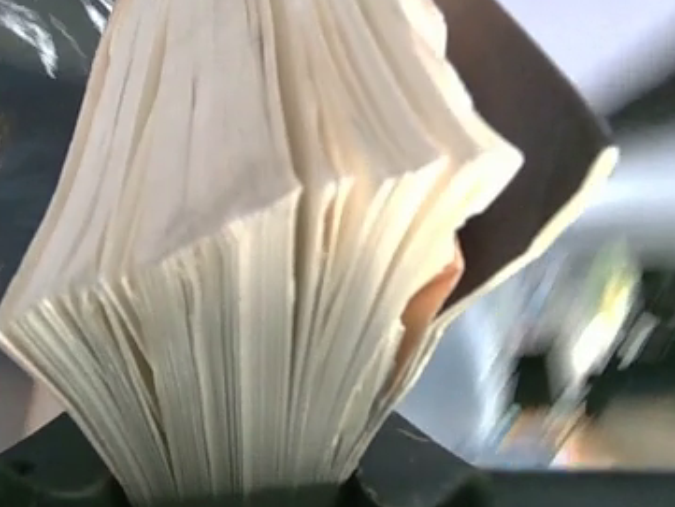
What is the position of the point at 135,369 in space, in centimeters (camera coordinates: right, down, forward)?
(-1.8, 1.1, 6.5)

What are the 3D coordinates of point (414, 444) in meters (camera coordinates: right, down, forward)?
(0.009, 0.022, 0.085)

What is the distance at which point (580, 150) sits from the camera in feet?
0.287

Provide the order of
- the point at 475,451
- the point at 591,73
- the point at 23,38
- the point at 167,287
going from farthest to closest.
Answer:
the point at 475,451 → the point at 591,73 → the point at 23,38 → the point at 167,287

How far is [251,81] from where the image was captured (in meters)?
0.071

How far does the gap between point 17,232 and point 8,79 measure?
0.200ft

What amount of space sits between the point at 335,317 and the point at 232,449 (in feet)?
0.053

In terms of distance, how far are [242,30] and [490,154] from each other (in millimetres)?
29

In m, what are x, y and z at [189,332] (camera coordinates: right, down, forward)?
(-0.013, 0.007, 0.064)

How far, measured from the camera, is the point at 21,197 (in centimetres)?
24.7

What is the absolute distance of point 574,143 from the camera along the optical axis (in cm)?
8.8

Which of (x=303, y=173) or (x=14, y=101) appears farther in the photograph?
(x=14, y=101)

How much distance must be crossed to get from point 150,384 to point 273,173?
2.3 centimetres

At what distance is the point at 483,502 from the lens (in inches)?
1.52

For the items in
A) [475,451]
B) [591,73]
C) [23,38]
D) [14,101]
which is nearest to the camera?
[14,101]

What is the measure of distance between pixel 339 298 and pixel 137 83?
0.033m

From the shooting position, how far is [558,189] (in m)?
0.087

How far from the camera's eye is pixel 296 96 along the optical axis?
69 mm

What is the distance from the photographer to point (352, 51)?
7.3 centimetres

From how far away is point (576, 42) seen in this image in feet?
2.413

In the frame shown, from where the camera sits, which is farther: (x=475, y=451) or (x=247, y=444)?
(x=475, y=451)

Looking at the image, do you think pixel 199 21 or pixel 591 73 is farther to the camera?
pixel 591 73
